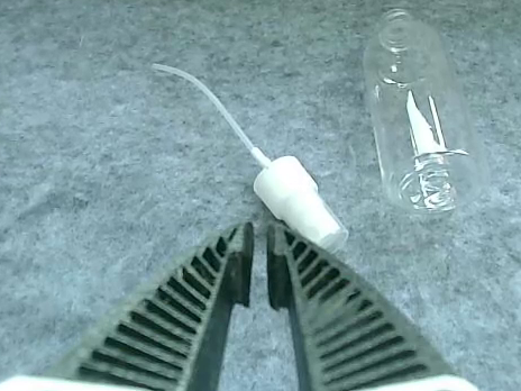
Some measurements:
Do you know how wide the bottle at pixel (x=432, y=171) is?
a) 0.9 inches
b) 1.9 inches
b
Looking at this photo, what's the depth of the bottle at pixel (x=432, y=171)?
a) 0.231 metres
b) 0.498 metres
a
